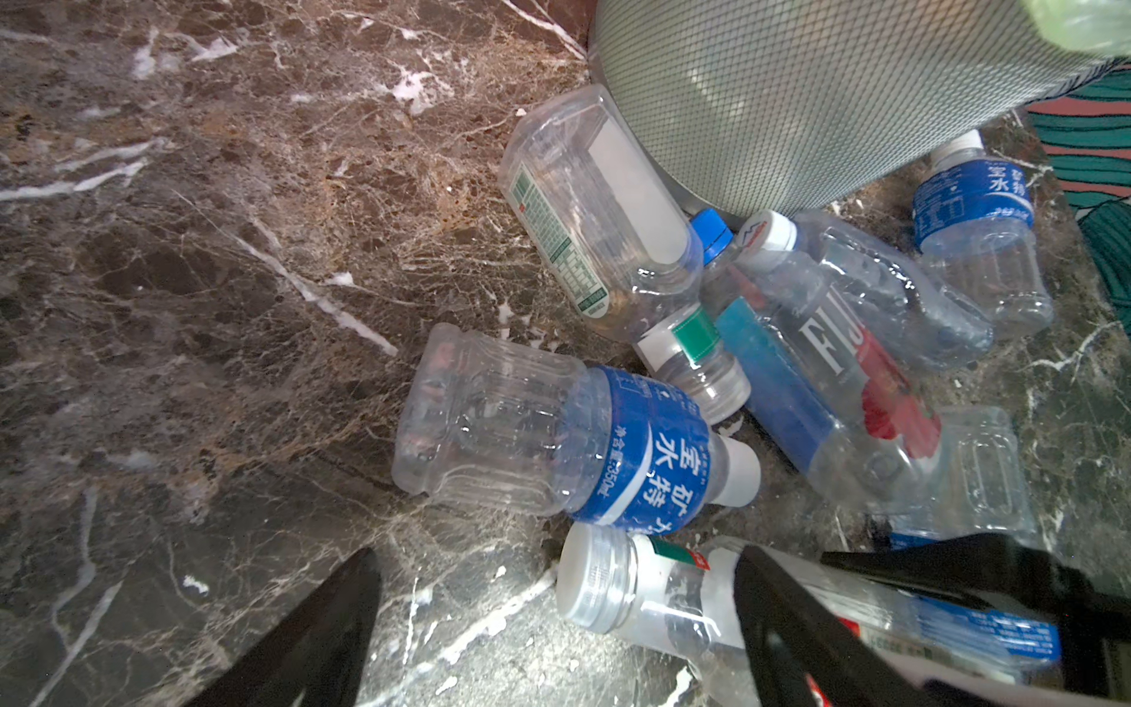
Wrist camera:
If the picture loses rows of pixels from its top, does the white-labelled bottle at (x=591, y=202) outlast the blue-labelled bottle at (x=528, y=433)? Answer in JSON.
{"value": "no"}
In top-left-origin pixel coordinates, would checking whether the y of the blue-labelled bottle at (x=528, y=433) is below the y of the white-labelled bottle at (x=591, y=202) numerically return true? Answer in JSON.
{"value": "no"}
